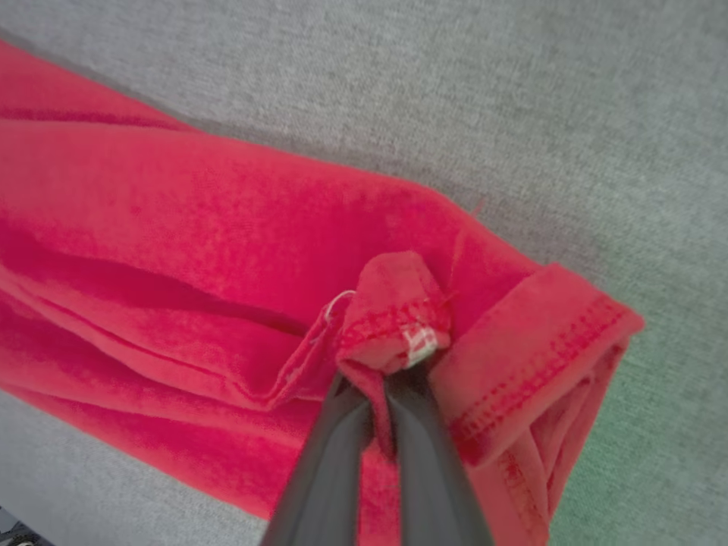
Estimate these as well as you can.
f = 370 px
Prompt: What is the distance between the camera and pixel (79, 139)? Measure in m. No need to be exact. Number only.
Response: 0.12

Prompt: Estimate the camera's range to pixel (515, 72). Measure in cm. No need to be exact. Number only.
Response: 10

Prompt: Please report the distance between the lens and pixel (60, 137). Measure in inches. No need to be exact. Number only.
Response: 5

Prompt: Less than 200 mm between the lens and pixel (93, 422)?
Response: yes

